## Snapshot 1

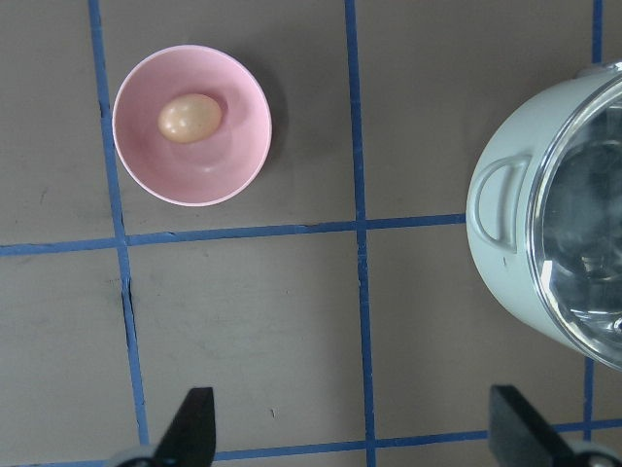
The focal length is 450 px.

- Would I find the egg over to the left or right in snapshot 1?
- left
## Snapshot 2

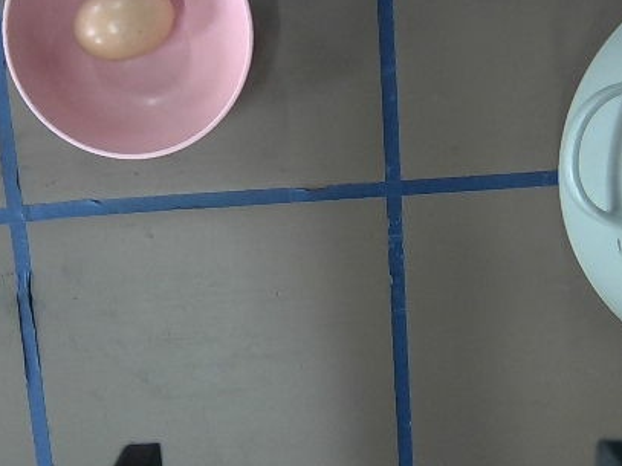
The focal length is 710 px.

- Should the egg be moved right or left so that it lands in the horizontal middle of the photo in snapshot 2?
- right
